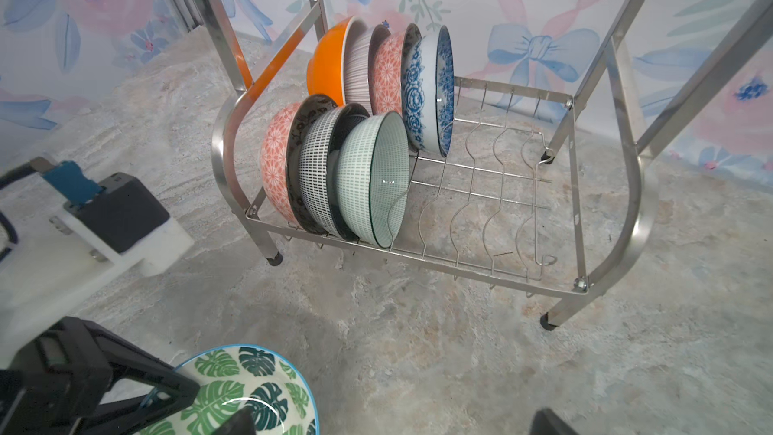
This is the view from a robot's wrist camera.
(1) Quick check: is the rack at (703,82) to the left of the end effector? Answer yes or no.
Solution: No
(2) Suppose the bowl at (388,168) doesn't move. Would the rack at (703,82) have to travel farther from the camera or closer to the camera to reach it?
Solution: Farther
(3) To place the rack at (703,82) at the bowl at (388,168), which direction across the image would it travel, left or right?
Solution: Left
